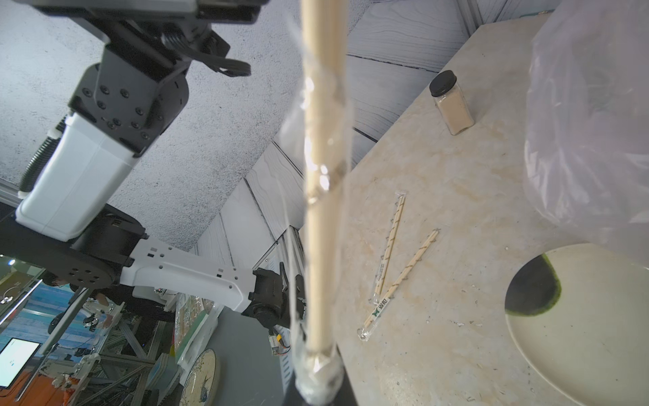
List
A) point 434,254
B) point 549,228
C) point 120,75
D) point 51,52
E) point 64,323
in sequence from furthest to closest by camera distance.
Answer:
point 64,323, point 51,52, point 434,254, point 549,228, point 120,75

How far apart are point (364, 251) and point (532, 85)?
0.357 meters

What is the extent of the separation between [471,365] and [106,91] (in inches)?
17.64

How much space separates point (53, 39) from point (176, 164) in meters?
0.263

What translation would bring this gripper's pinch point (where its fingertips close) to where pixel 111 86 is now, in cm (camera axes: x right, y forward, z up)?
(-16.6, 8.5, 14.6)

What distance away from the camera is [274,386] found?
0.457m

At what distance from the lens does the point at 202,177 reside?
0.590m

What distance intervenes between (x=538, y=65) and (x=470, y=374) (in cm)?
29.3

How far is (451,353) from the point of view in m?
0.289

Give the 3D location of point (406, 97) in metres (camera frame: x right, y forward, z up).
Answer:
(0.239, 0.634, 0.306)

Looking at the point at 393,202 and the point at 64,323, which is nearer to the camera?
the point at 393,202

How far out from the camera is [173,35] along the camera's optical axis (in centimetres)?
17.5

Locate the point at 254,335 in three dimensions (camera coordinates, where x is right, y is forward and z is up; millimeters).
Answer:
(-170, 583, -286)

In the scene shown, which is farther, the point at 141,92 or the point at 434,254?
the point at 434,254

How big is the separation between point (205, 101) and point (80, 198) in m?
0.345

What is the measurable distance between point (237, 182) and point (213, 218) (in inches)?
4.97

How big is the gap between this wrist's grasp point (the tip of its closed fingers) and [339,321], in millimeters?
362

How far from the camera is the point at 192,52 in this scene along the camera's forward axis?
0.611ft

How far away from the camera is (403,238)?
1.373ft

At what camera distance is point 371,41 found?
1.799 ft

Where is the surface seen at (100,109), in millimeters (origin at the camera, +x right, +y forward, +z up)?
(-186, 193, 84)

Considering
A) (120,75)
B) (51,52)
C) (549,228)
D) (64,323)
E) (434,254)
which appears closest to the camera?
(120,75)

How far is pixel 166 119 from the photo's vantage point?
0.201 metres

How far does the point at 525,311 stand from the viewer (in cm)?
25.2

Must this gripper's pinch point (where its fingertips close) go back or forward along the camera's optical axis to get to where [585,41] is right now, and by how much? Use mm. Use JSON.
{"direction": "forward", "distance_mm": 33}

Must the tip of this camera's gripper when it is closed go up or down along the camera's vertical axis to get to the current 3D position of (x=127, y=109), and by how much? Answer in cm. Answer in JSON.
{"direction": "up", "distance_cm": 13.4}
